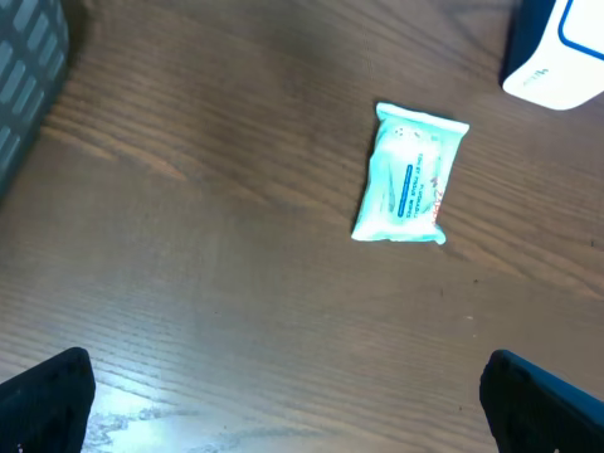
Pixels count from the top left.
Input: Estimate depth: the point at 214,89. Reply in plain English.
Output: The range from the camera to the point at 214,89 is 35.9 centimeters.
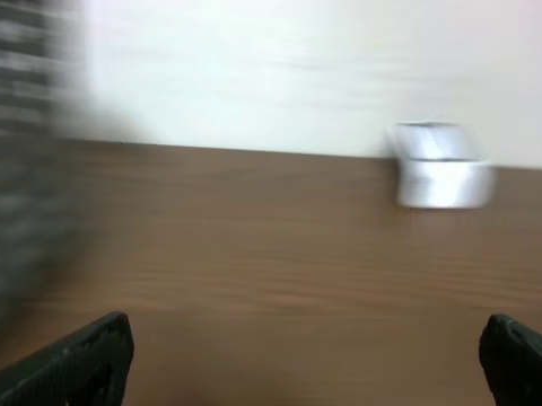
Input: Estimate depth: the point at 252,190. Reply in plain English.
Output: The range from the camera to the point at 252,190 is 49.8 centimeters.
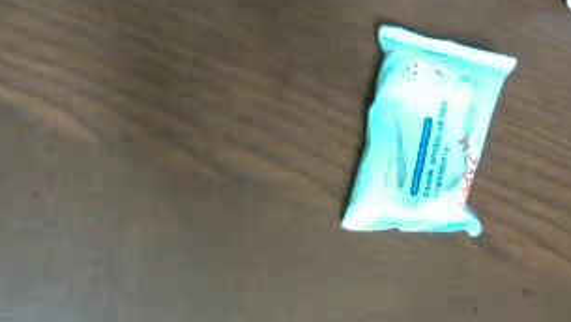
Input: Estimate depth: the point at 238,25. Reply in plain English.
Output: The range from the camera to the point at 238,25 is 38.2 centimeters.
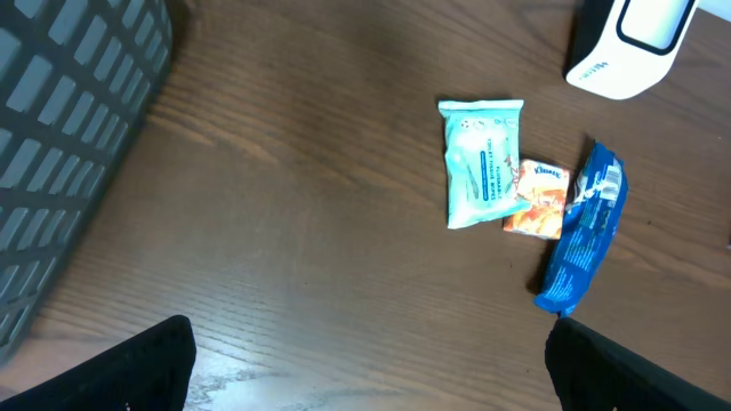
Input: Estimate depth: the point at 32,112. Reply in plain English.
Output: The range from the camera to the point at 32,112 is 17.9 centimeters.
